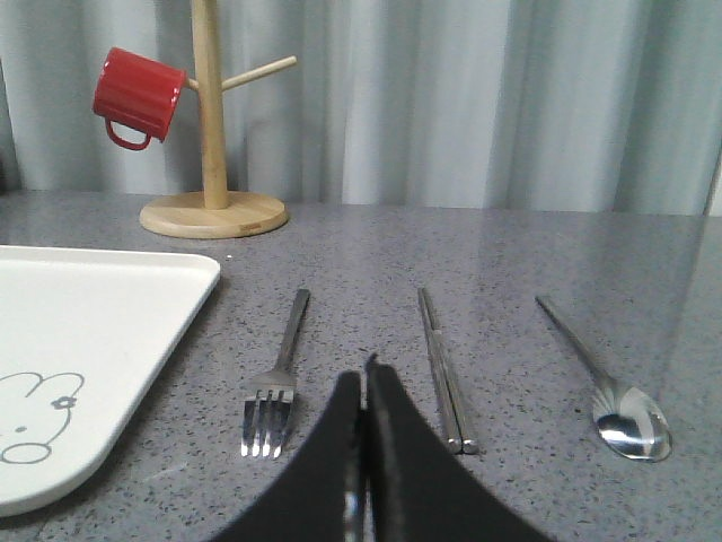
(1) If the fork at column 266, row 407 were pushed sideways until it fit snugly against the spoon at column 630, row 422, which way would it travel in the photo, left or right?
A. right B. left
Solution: A. right
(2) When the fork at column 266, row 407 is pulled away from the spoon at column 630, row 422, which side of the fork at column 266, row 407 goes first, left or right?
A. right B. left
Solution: B. left
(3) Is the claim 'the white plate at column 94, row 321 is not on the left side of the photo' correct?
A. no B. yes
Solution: A. no
